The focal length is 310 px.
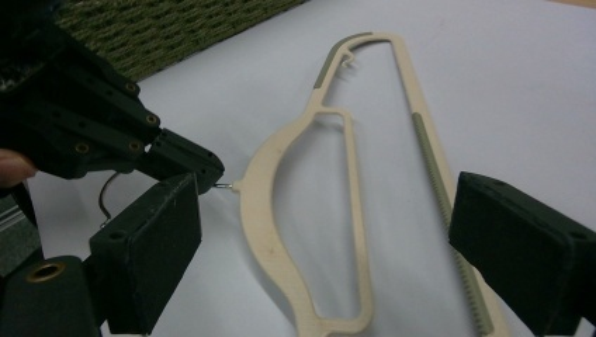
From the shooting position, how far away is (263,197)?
189 millimetres

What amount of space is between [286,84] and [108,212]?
18.0 centimetres

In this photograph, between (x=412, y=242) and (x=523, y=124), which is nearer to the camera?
(x=412, y=242)

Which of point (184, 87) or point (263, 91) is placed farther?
point (184, 87)

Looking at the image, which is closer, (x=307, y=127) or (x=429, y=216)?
(x=429, y=216)

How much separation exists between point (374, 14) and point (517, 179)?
0.851ft

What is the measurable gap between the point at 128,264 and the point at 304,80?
0.251 m

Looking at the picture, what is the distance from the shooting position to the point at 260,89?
11.38 inches

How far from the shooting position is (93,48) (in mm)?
292

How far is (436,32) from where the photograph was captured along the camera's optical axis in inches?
12.28

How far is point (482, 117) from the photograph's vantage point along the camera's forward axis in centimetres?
22.4

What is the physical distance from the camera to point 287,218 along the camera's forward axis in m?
0.190

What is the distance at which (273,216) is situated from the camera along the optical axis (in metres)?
0.183

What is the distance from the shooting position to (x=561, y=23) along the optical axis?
0.290 meters

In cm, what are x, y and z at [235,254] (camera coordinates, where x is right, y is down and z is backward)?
(-3.6, 5.1, -17.8)

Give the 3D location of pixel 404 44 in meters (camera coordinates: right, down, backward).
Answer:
(0.106, -0.123, -0.302)

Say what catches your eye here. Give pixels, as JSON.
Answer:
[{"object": "hanger", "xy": [263, 211]}, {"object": "bent wire hook", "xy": [101, 198]}]

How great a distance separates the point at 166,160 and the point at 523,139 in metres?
0.227
